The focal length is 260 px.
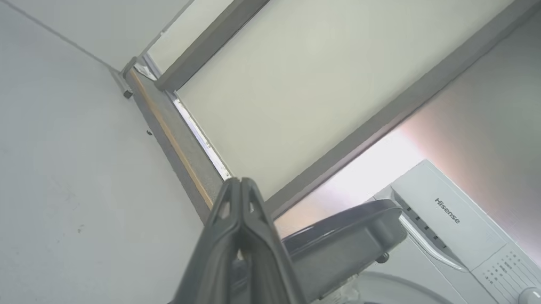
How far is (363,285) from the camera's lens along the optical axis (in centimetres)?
53.4

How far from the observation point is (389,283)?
522 mm

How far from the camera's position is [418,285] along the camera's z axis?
1.626 ft

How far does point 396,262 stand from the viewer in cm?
50.9
